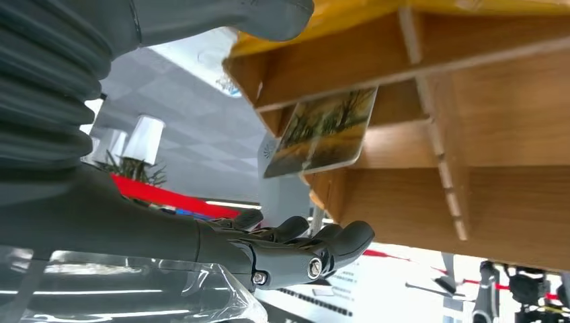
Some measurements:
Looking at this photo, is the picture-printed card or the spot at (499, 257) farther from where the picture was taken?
The spot at (499, 257).
